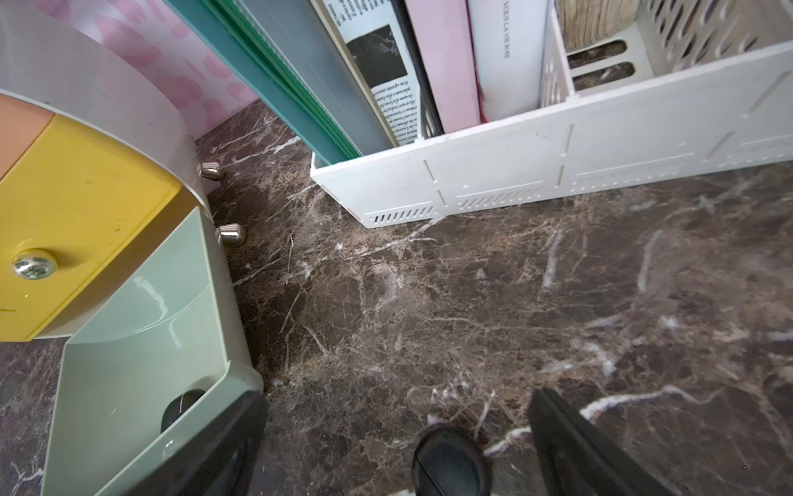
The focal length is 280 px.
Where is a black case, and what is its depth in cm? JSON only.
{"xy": [451, 461], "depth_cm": 17.2}
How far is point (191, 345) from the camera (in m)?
0.312
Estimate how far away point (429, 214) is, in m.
0.244
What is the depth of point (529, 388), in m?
0.183
